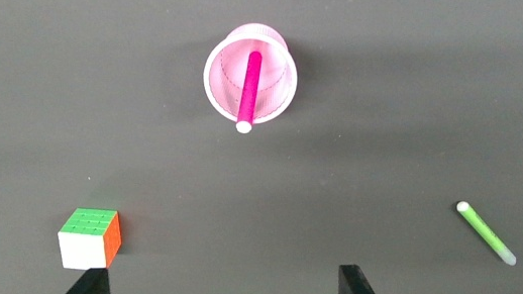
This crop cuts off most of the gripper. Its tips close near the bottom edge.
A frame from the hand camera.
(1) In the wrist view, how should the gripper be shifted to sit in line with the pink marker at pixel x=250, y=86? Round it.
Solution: right: 0 in; up: 4 in
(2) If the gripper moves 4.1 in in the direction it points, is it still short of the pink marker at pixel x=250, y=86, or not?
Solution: yep
